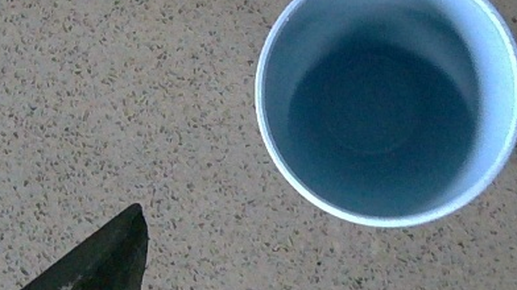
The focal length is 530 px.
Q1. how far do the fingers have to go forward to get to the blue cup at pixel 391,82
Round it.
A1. about 15 centimeters

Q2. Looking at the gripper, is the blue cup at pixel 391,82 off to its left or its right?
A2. right

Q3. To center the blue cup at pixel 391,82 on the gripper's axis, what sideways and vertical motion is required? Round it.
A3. 3 centimeters right; 4 centimeters down

